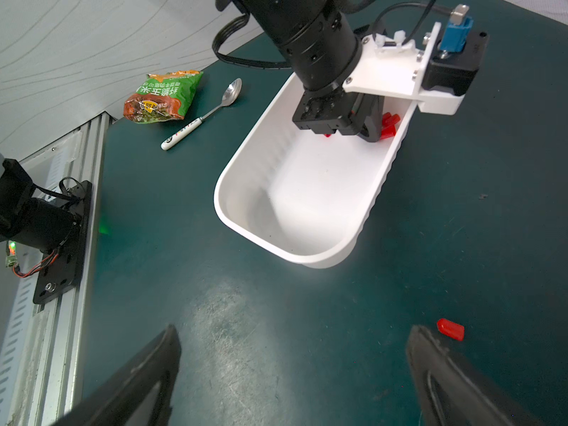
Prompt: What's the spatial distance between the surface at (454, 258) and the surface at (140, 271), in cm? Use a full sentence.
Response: The surface at (454, 258) and the surface at (140, 271) sit about 38.4 centimeters from each other.

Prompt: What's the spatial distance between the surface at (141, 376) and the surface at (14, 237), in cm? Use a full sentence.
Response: The surface at (141, 376) and the surface at (14, 237) sit about 41.7 centimeters from each other.

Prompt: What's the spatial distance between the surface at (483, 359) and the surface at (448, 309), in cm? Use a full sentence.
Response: The surface at (483, 359) and the surface at (448, 309) sit about 4.0 centimeters from each other.

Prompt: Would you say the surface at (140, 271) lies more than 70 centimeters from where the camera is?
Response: no

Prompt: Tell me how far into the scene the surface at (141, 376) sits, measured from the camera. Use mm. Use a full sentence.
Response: The surface at (141, 376) is at a depth of 77 millimeters.

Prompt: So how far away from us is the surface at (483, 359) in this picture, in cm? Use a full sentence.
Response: Relative to the camera, the surface at (483, 359) sits at a depth of 19.3 centimeters.

